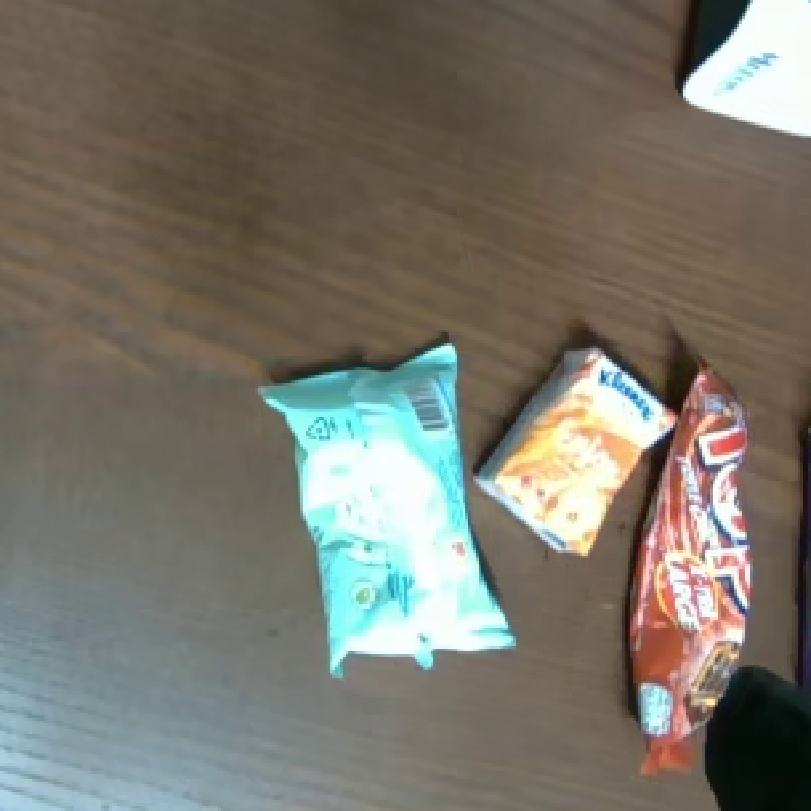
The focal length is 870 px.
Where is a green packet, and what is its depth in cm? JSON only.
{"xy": [373, 418], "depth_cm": 34.0}
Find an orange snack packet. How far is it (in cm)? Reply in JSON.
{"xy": [591, 421], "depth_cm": 35.1}
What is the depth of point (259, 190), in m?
0.37
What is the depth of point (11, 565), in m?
0.34
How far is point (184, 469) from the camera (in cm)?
35.6
